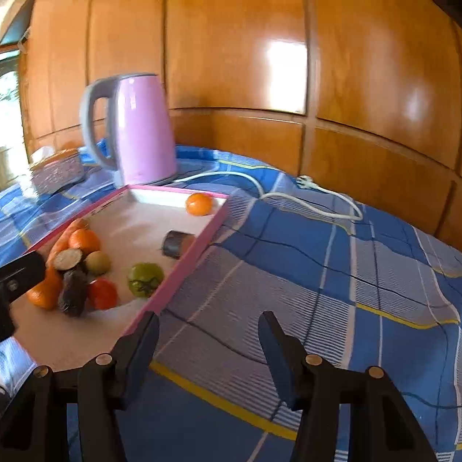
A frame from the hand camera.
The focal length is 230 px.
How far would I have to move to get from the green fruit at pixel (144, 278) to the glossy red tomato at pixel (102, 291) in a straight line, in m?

0.039 m

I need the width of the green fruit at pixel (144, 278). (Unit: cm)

3.0 cm, roughly.

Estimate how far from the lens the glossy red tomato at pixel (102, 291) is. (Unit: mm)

Roughly 173 mm.

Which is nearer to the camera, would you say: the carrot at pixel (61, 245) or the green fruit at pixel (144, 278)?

The green fruit is nearer the lens.

